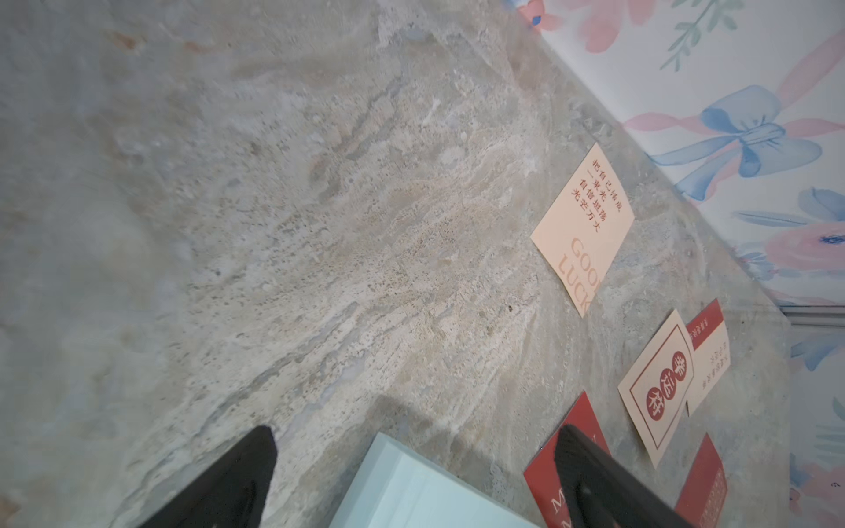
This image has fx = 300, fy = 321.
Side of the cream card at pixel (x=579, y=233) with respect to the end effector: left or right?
right
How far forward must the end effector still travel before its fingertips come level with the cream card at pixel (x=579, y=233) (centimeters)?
20.0 cm
